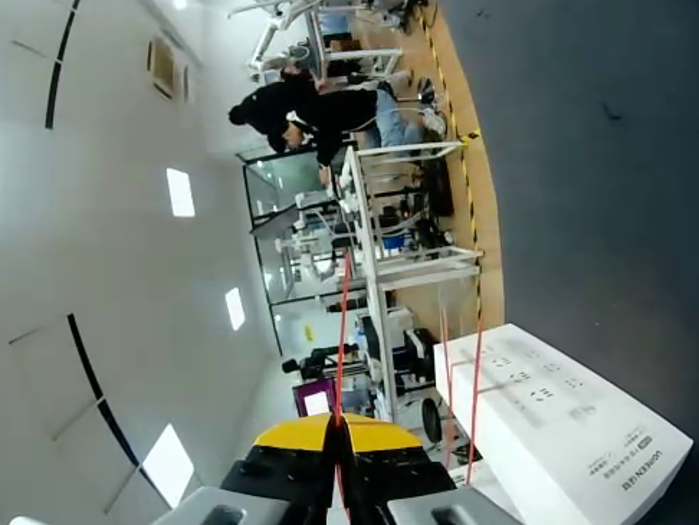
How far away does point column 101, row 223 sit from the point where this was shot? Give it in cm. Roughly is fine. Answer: That's 174 centimetres.
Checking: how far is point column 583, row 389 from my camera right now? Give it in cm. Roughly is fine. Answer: That's 18 centimetres.
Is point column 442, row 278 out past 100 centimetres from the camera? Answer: Yes.
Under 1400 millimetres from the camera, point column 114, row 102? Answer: No.
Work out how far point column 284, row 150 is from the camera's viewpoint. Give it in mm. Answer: Point column 284, row 150 sits about 2007 millimetres away.
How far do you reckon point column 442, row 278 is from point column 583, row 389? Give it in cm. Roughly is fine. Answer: Approximately 176 centimetres.
